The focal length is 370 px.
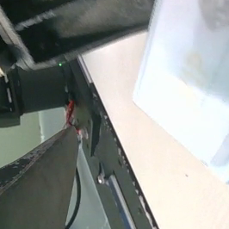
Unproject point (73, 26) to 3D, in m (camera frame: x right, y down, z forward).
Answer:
(-0.020, -0.044, 0.187)

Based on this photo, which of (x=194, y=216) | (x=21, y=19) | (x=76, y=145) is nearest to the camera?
(x=76, y=145)

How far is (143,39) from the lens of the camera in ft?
0.823

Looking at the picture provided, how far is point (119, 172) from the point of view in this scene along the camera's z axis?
1.191 ft

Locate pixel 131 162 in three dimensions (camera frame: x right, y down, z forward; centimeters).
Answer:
(1.5, 4.1, 32.7)

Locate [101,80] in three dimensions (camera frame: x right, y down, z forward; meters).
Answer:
(-0.012, -0.034, 0.371)

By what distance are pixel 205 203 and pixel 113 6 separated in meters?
0.121

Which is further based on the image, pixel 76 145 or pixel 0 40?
pixel 0 40

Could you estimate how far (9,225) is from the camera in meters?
0.086

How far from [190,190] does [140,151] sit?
3.09 inches

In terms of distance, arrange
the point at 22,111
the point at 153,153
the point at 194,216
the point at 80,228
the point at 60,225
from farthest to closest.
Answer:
the point at 80,228 > the point at 22,111 > the point at 153,153 > the point at 194,216 > the point at 60,225

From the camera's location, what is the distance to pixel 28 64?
0.648 ft

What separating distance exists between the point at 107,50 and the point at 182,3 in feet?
0.661

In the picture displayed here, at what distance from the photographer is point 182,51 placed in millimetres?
145

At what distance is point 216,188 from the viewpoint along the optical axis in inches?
7.70

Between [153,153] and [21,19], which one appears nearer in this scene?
[21,19]

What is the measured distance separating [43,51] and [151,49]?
0.206 feet

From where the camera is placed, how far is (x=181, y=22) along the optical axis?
0.452 feet

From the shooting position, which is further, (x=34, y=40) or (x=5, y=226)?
(x=34, y=40)

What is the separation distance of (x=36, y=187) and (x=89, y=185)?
410 millimetres

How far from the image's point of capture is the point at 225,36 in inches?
4.92

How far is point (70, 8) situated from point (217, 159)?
0.328ft

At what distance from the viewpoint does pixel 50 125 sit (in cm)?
79.4
